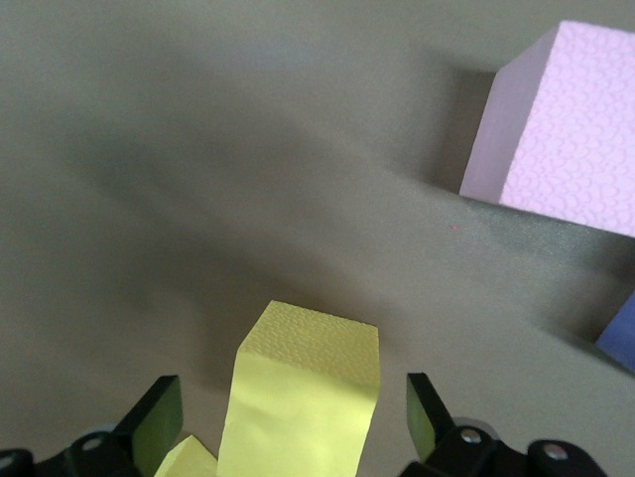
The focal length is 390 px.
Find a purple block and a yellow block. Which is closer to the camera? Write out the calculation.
Purple block: pixel (554, 148), depth ≈ 12.5 cm
Yellow block: pixel (305, 383), depth ≈ 15.4 cm
Compare the depths: 12.5 < 15.4
Answer: purple block
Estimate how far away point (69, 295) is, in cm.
22.9
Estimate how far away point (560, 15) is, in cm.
17.4
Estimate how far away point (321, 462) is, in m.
0.16
